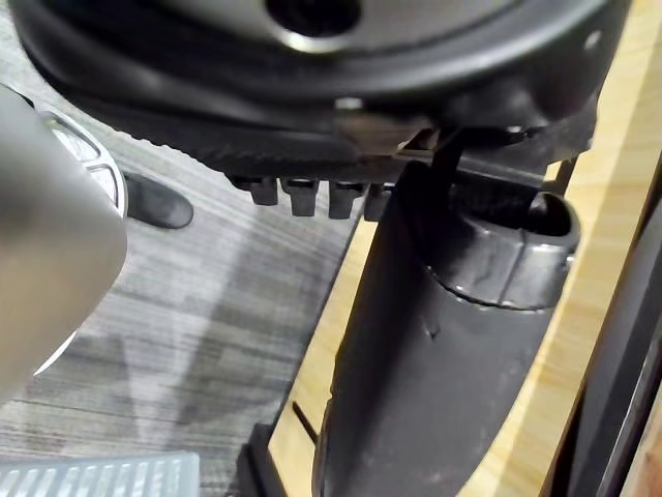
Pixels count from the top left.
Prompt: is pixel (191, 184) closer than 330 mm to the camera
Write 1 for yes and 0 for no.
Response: 0

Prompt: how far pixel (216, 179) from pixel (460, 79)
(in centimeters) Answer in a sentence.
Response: The real-world distance between pixel (216, 179) and pixel (460, 79) is approximately 61.9 cm.

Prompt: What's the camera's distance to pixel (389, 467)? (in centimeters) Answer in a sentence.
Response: The distance from the camera to pixel (389, 467) is 6.2 cm.

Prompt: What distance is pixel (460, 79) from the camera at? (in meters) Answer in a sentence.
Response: Looking through the camera, pixel (460, 79) is about 0.040 m away.

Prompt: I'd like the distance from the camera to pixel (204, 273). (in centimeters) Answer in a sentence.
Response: Pixel (204, 273) has a depth from the camera of 60.6 cm.

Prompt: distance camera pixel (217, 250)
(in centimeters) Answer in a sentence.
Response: Looking through the camera, pixel (217, 250) is about 61.0 cm away.

